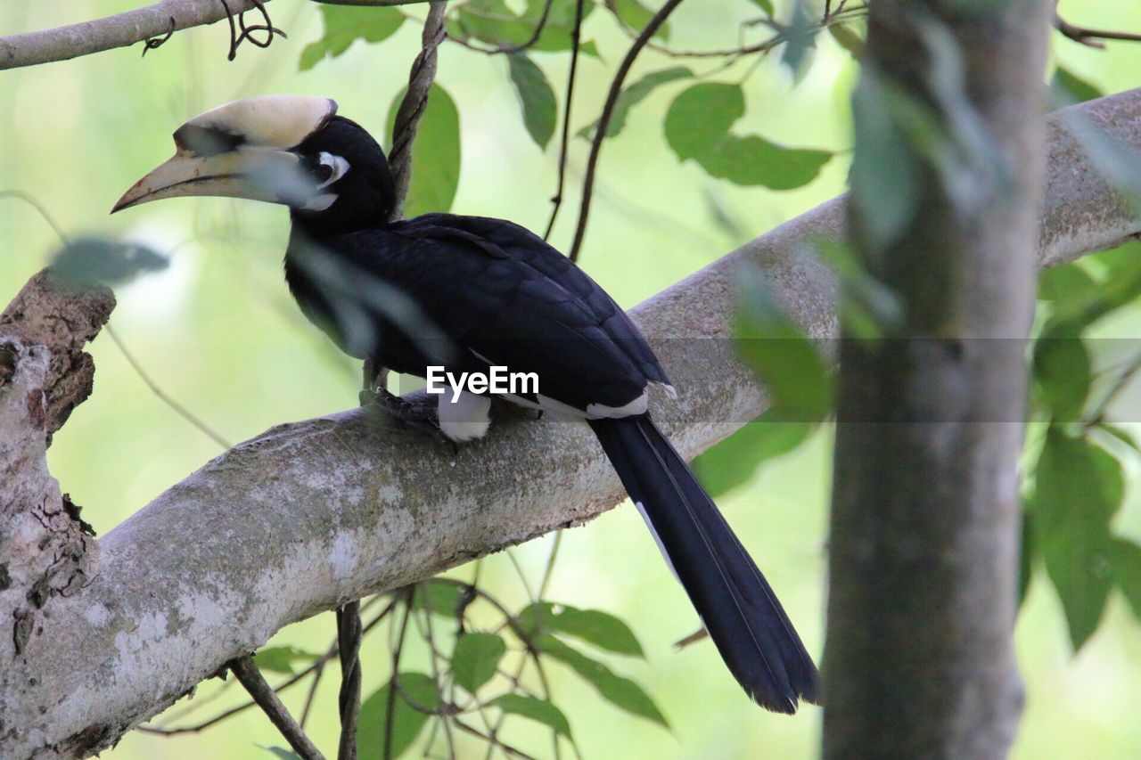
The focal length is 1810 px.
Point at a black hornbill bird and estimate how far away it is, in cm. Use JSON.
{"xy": [485, 330], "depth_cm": 125.7}
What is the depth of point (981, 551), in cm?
69.8
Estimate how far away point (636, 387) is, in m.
1.216
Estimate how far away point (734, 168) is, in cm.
139.1
